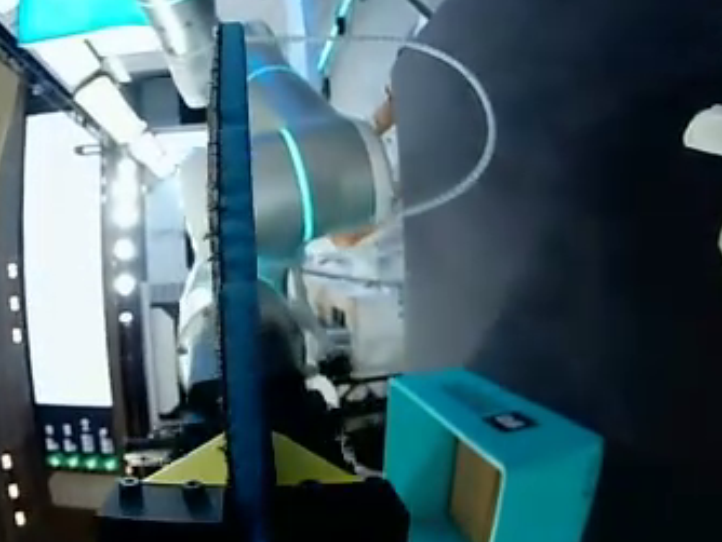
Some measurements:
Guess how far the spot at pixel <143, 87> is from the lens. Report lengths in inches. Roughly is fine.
~213 in

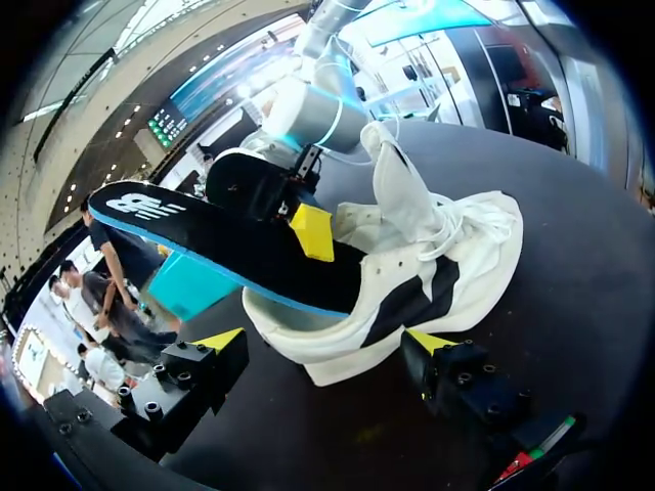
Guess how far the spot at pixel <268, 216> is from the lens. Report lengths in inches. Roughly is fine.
~8 in

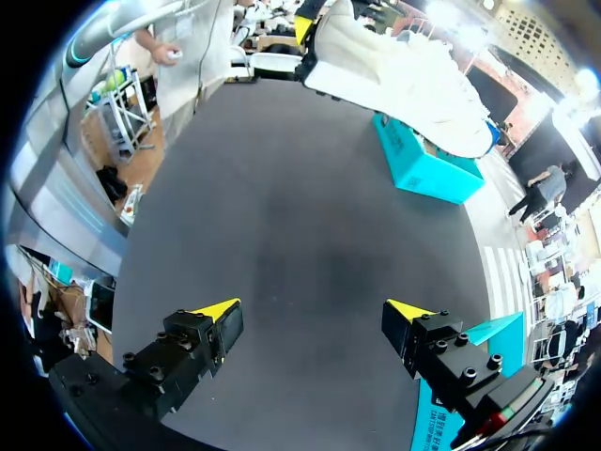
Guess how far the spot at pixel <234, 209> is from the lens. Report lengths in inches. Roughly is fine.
~15 in

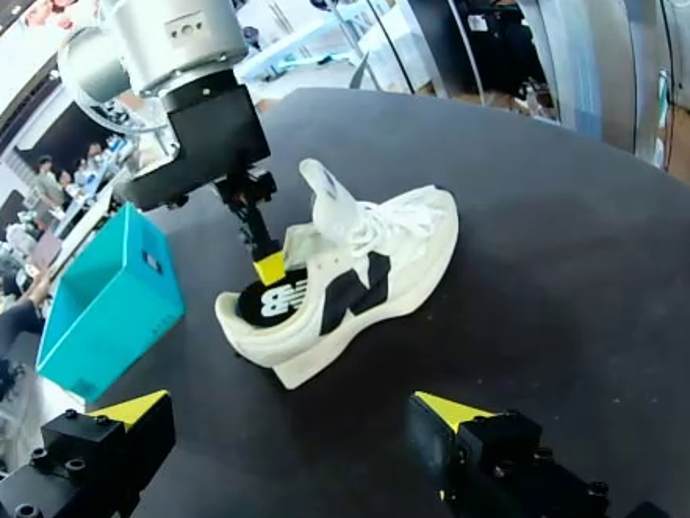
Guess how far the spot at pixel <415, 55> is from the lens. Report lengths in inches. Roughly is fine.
~72 in

